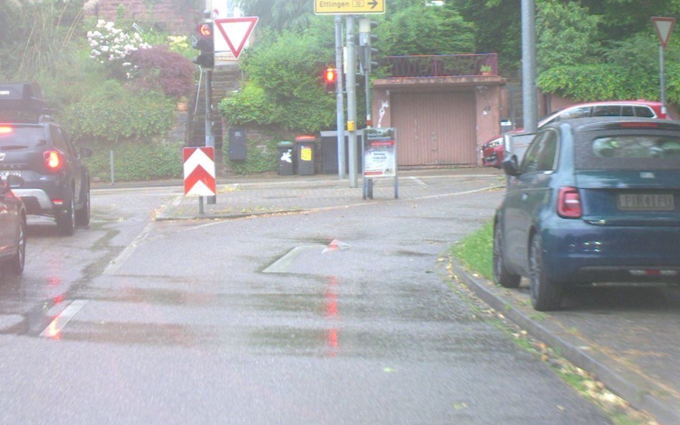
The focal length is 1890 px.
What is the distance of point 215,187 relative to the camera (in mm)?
29590

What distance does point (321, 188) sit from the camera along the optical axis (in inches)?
1438

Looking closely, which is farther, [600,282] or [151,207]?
[151,207]

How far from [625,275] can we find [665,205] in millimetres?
619

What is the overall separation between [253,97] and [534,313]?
37.2 m

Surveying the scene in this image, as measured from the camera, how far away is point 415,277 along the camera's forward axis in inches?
1484

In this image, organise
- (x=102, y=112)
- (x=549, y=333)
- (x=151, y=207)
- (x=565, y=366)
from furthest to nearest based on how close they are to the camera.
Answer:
1. (x=102, y=112)
2. (x=151, y=207)
3. (x=549, y=333)
4. (x=565, y=366)

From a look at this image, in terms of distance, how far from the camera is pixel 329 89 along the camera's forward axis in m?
51.9

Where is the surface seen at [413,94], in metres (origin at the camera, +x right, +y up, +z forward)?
(2.00, 3.19, 51.31)

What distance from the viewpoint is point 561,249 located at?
14.5 meters

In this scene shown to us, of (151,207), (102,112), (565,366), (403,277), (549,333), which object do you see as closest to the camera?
(565,366)

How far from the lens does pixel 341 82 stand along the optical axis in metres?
52.0

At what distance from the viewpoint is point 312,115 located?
51.7m

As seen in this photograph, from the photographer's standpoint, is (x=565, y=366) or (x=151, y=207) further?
(x=151, y=207)

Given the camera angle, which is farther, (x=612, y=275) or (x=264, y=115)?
(x=264, y=115)

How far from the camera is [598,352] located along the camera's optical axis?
476 inches

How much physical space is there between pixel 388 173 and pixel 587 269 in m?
19.4

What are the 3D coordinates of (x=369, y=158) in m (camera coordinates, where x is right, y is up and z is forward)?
(0.59, 1.06, 37.54)

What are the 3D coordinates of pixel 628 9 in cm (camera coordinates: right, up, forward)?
(822, 575, 5383)

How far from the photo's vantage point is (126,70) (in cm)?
5359

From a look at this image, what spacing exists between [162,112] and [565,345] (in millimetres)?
38898

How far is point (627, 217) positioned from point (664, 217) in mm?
280

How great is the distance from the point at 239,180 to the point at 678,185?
15.7 m
